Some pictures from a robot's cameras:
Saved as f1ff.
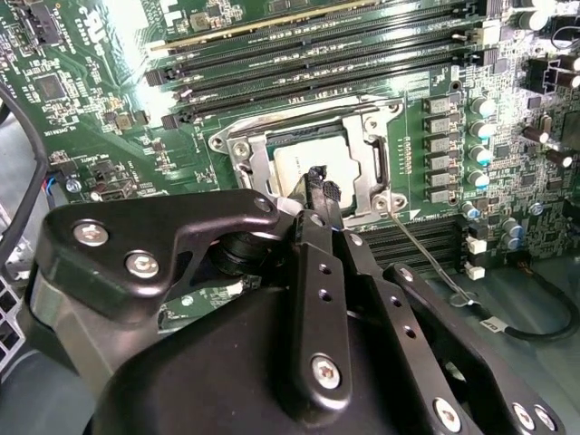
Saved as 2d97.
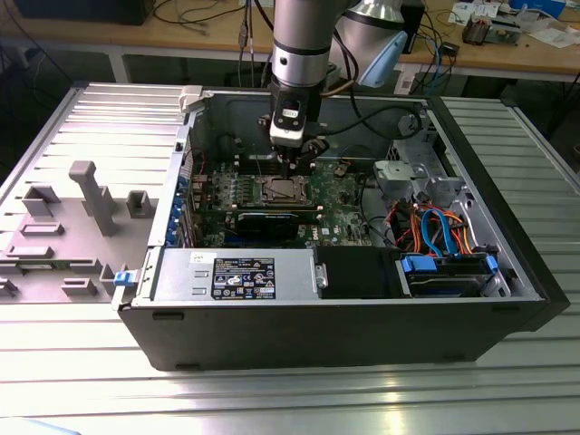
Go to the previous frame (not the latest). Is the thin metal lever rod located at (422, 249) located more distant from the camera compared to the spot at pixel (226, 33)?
Yep.
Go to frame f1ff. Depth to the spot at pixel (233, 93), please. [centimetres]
17.8 centimetres.
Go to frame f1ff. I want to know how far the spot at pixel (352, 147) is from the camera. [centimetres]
18.7 centimetres.
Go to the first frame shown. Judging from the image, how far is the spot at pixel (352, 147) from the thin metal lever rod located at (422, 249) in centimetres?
8.4 centimetres.
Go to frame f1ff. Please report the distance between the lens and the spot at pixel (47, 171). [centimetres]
18.6 centimetres.
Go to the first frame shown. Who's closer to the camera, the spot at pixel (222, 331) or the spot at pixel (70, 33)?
The spot at pixel (222, 331).
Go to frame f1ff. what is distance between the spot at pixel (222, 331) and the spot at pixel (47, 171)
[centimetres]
16.9 centimetres.
